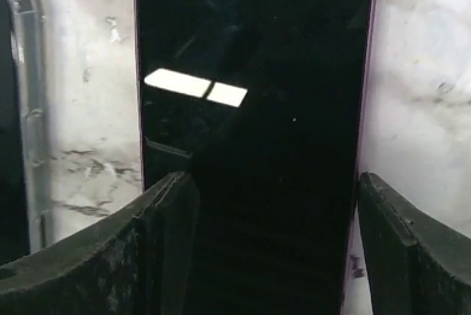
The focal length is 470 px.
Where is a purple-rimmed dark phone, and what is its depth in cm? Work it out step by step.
Position in the image: (253, 73)
Endpoints: (139, 110), (360, 123)
Size in pixels = √((360 − 139)² + (123 − 110)²) = 221 px
Actual size ≈ 7.1 cm
Depth = focal length × actual size / size in pixels = 470 × 7.1 / 221 = 15.1 cm
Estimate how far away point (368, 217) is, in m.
0.130
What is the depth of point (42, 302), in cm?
6.1
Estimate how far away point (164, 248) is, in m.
0.113
